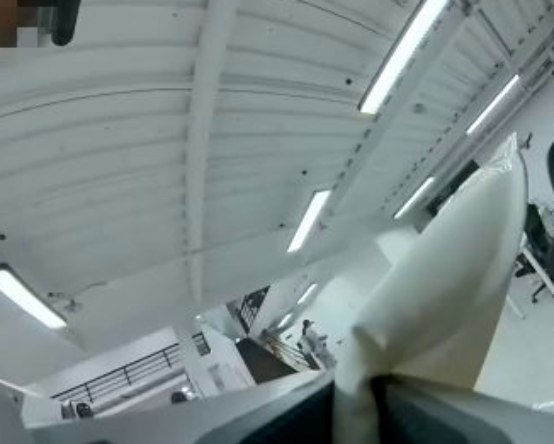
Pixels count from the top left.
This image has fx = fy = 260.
Give the depth of the spot at pixel [130, 179] relative to the camera. Give it in m. Digits only. -> 2.13
Which object has the greater depth, the spot at pixel [206, 230] or the spot at pixel [364, 102]? -> spot at pixel [206, 230]
Compute the depth of the spot at pixel [447, 291] in camera coordinates. Give it in m. Digits only. -> 0.08
